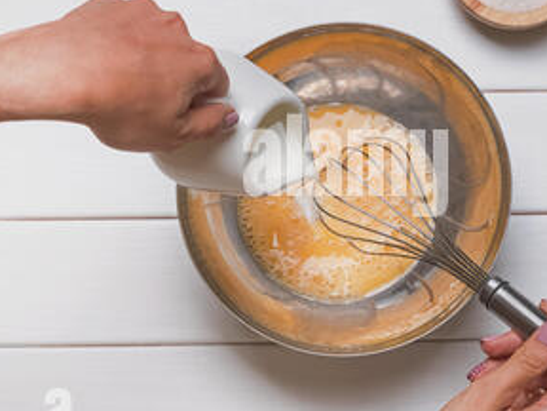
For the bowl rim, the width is 21 centimetres.
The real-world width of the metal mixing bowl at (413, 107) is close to 22 centimetres.
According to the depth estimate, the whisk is 78 centimetres from the camera.
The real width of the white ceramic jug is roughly 8 centimetres.
